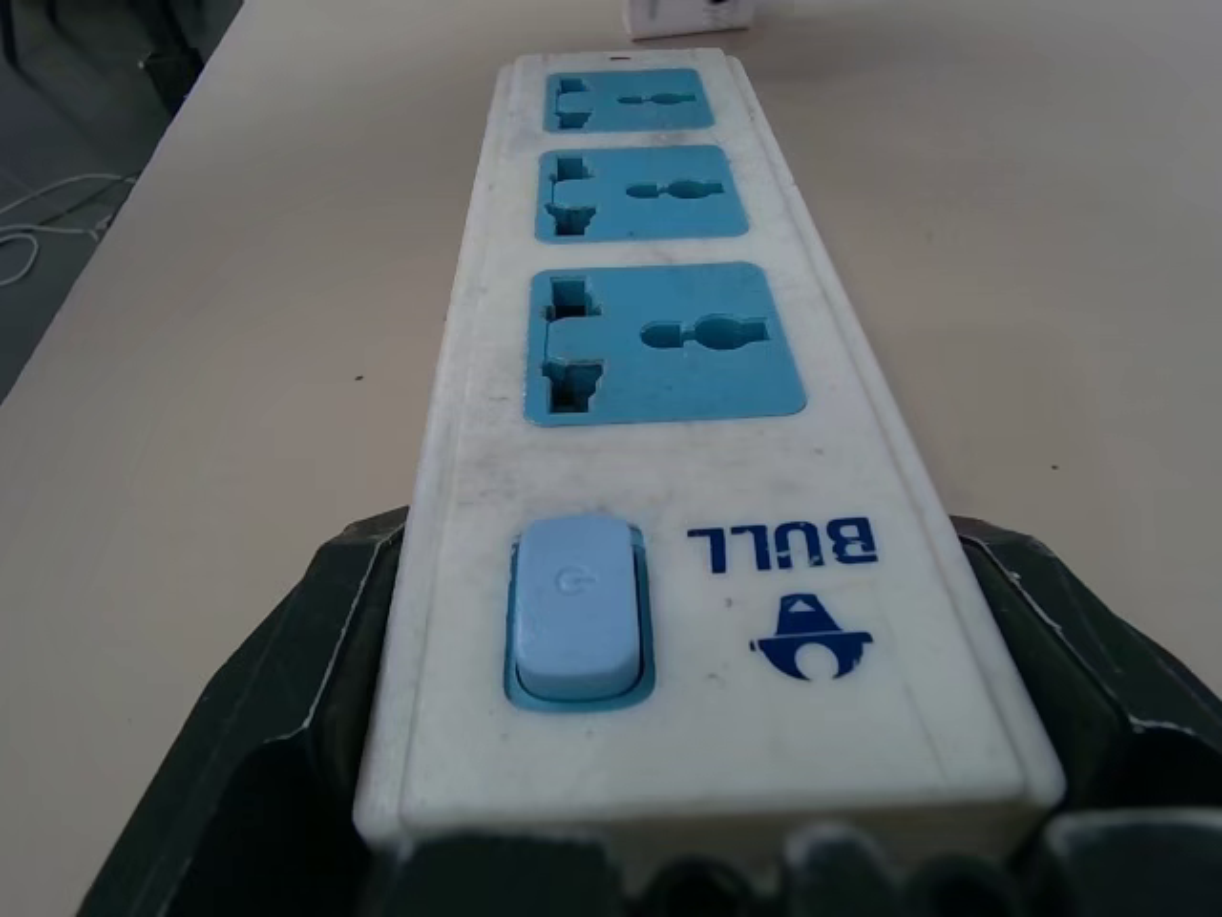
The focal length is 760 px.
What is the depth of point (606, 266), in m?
0.105
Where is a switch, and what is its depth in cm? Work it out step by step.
Position in the image: (575, 635)
Edges: (576, 516), (576, 700)
Size in the image = 700 - 516 = 184 px
True size ≈ 1.6 cm
Depth = focal length * true size / size in the image = 760 * 1.6 / 184 = 6.6 cm
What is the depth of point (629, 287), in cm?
10.1
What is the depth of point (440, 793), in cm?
5.8
